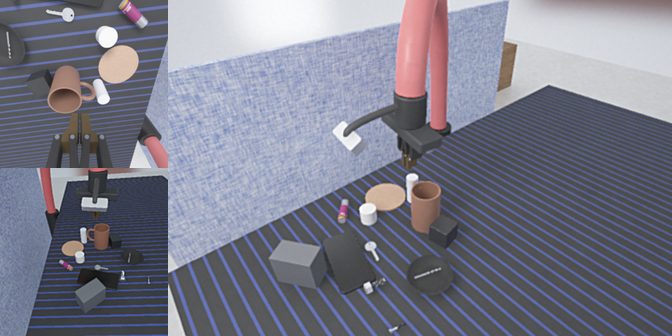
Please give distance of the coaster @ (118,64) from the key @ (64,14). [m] ~0.168 meters
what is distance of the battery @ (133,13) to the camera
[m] ~0.213 meters
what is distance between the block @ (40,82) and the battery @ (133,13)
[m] ~0.237 meters
